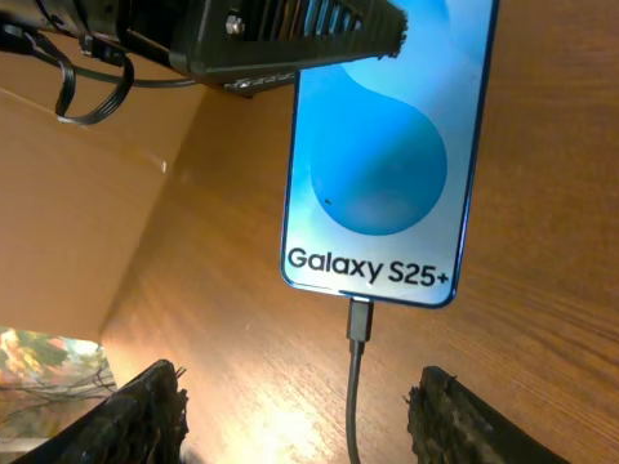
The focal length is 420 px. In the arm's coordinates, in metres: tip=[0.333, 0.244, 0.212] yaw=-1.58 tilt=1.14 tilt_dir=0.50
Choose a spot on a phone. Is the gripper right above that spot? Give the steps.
Phone: pixel (388, 111)
Where the gripper would land: (591, 427)
Error right in the picture ≈ 0.005 m, ignoring height (the point only appears left of the landing spot because of the viewpoint)
Error up in the picture ≈ 0.107 m
Picture right, in the arm's axes = (cos(yaw), sin(yaw)) = (cos(-1.58), sin(-1.58)) = (-0.009, -1.000)
Picture up, in the arm's axes = (-sin(yaw), cos(yaw)) = (1.000, -0.009)
Move = error right · picture right + error up · picture up = 0.005 · (-0.009, -1.000) + 0.107 · (1.000, -0.009) = (0.107, -0.006) m
New position = tip + move = (0.333, 0.244) + (0.107, -0.006) = (0.440, 0.238) m
Length of the move = √(0.107² + (-0.006)²) = 0.107 m
Lined up (within 0.02 m)? 0.107 ≥ 0.02, so no
